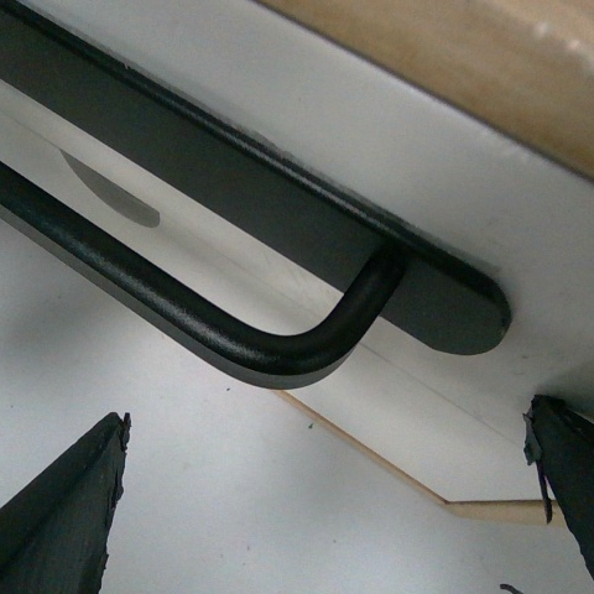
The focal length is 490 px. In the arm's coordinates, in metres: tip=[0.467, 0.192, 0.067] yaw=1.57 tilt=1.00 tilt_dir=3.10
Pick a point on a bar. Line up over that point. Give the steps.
Bar: at (353, 311)
Spot straight below the gripper: (305, 413)
Gap right in the image ≈ 0.004 m
Gap up in the image ≈ 0.010 m
Image right, in the arm's axes = (cos(yaw), sin(yaw)) = (cos(1.57), sin(1.57)) = (0.001, 1.000)
Image up, in the arm's axes = (-sin(yaw), cos(yaw)) = (-1.000, 0.001)
Move = gap right × image right + gap up × image up = 0.004 × (0.001, 1.000) + 0.010 × (-1.000, 0.001) = (-0.010, 0.004) m
Goal = tip + move = (0.467, 0.192) + (-0.010, 0.004) = (0.457, 0.196) m
Distance to move = √((-0.010)² + 0.004²) = 0.011 m
Lined up before the move (within 0.02 m)? 0.011 < 0.02, so yes
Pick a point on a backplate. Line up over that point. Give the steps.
Backplate: at (464, 311)
Spot straight below the gripper: (305, 413)
Gap right in the image ≈ 0.023 m
Gap up in the image ≈ 0.011 m
Image right, in the arm's axes = (cos(yaw), sin(yaw)) = (cos(1.57), sin(1.57)) = (0.001, 1.000)
Image up, in the arm's axes = (-sin(yaw), cos(yaw)) = (-1.000, 0.001)
Move = gap right × image right + gap up × image up = 0.023 × (0.001, 1.000) + 0.011 × (-1.000, 0.001) = (-0.011, 0.023) m
Goal = tip + move = (0.467, 0.192) + (-0.011, 0.023) = (0.456, 0.215) m
Distance to move = √((-0.011)² + 0.023²) = 0.025 m
Lined up before the move (within 0.02 m)? 0.025 ≥ 0.02, so no
